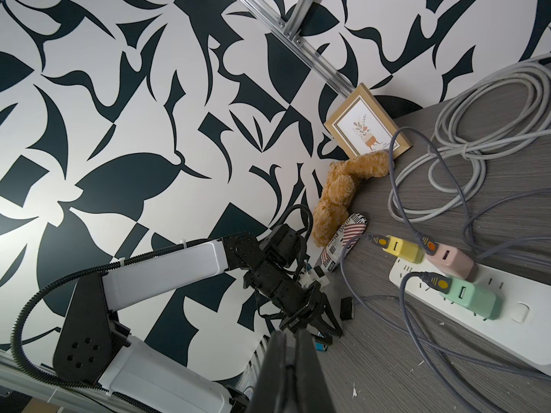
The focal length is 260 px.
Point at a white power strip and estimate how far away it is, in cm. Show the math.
Location: (537, 325)
Edges: (488, 339), (524, 277)
Apparent size = √((524 - 488)² + (339 - 277)²) = 72 px
True size ≈ 7.4 cm
Depth = focal length × true size / apparent size = 260 × 7.4 / 72 = 26.7 cm
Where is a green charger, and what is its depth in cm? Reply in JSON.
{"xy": [471, 296], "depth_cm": 27.1}
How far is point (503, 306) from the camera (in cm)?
28.2
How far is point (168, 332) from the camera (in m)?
0.679
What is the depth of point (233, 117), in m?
0.722
